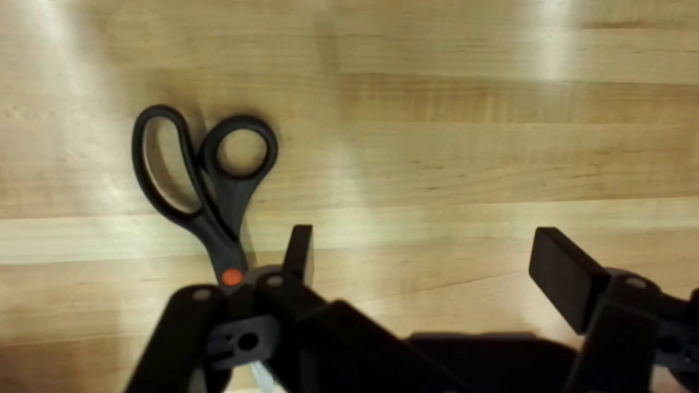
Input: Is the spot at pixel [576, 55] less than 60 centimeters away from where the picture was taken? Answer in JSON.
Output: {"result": true}
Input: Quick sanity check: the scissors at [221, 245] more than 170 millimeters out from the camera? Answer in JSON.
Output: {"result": true}
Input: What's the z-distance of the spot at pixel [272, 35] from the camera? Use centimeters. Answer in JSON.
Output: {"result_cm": 20.3}
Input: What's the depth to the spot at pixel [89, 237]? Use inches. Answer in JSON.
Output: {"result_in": 8.7}
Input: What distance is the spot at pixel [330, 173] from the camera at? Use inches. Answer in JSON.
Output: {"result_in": 9.2}
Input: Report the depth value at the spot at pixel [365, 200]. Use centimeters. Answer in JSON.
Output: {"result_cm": 24.5}
